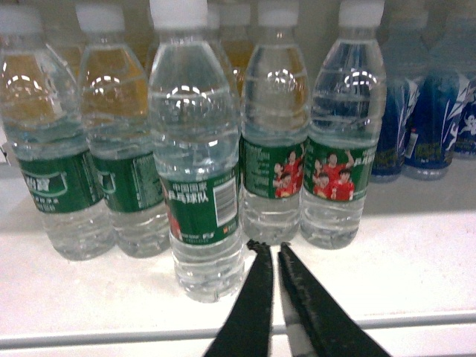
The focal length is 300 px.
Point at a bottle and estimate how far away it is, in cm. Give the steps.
Pixel: (349, 93)
Edge pixels: (311, 119), (380, 127)
Apparent size = √((380 - 311)² + (127 - 119)²) = 69 px
Actual size ≈ 5.8 cm
Distance from the camera = focal length × actual size / apparent size = 300 × 5.8 / 69 = 25.2 cm
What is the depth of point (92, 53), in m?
0.216
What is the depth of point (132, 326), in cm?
23.8
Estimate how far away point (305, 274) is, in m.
0.083
